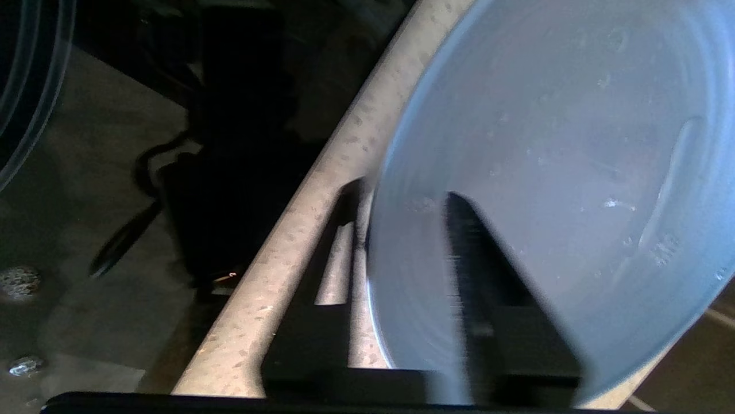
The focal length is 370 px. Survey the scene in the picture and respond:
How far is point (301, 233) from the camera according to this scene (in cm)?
13.5

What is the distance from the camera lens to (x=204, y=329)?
134 mm

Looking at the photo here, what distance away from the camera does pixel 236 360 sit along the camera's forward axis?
142 mm

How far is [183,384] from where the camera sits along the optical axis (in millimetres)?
138

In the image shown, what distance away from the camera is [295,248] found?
13.6 cm

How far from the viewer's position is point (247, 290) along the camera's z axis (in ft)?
0.445

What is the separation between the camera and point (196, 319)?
13.2 centimetres

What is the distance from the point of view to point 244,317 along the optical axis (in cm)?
13.8

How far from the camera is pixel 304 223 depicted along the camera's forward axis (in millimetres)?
134
